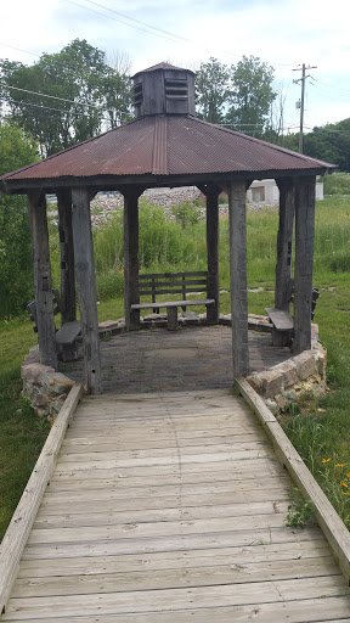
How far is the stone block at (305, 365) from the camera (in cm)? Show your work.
Opposite edges: (300, 353), (308, 378)
Physical size ≈ 31.1 cm
Size in pixels = √((308 - 300)² + (378 - 353)²) = 26 px
Focal length ≈ 560 px
Distance from the camera = focal length · physical size / size in pixels = 560 · 31.1 / 26 = 669.8 cm
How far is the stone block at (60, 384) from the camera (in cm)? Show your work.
Opposite edges: (42, 383), (74, 383)
Physical size ≈ 35.8 cm
Size in pixels = 74 - 42 = 32 px
Distance from the camera = focal length · physical size / size in pixels = 560 · 35.8 / 32 = 626.5 cm
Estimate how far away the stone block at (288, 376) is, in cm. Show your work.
Opposite edges: (285, 361), (292, 385)
Physical size ≈ 29.0 cm
Size in pixels = √((292 - 285)² + (385 - 361)²) = 25 px
Distance from the camera = focal length · physical size / size in pixels = 560 · 29.0 / 25 = 649.6 cm
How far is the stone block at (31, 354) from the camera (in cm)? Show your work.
Opposite edges: (36, 344), (36, 362)
Physical size ≈ 24.2 cm
Size in pixels = 362 - 344 = 18 px
Distance from the camera = focal length · physical size / size in pixels = 560 · 24.2 / 18 = 752.9 cm
